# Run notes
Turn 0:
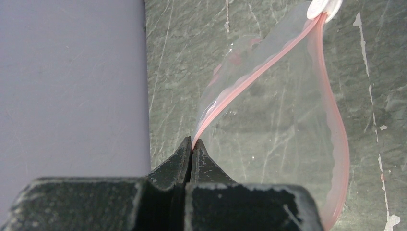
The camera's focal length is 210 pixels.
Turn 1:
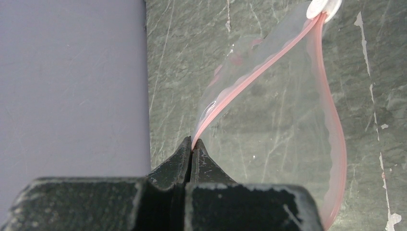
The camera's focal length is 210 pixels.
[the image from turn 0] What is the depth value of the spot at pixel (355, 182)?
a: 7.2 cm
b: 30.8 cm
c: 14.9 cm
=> b
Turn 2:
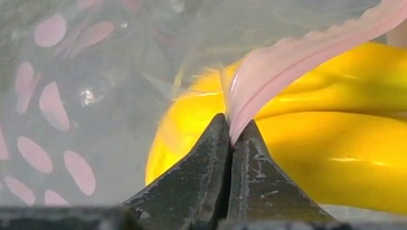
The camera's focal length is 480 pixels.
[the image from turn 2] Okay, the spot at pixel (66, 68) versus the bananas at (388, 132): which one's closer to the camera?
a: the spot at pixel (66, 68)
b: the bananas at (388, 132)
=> b
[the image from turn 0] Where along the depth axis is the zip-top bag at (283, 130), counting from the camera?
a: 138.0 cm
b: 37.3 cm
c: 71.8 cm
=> b
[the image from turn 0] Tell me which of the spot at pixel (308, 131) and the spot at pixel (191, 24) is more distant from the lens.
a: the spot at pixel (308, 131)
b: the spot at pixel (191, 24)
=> b
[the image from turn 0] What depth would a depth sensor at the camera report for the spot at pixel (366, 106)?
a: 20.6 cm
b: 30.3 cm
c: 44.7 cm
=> b
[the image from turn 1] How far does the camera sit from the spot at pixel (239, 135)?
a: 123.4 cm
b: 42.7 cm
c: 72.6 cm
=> b
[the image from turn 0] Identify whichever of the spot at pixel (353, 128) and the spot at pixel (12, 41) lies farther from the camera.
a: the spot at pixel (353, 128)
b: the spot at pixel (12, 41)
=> b
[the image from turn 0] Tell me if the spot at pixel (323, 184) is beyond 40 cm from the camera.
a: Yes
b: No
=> b
